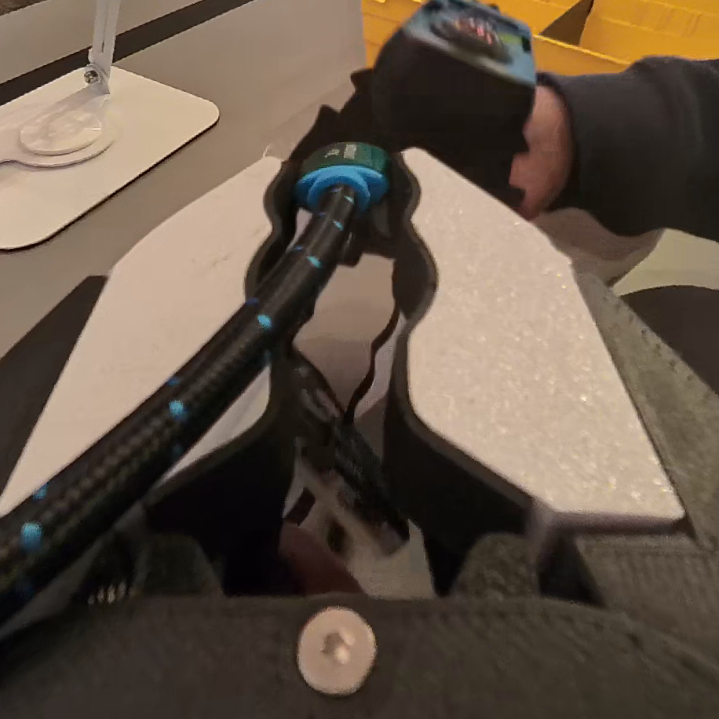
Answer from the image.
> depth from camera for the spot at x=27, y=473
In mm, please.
Roughly 70 millimetres.
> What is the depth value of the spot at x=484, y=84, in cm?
I'd say 15.3 centimetres.
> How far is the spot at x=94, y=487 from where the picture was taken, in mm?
68 millimetres.
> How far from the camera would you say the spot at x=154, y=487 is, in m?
0.069 metres from the camera.
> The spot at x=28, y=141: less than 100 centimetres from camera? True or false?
True
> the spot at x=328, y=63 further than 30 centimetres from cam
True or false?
True
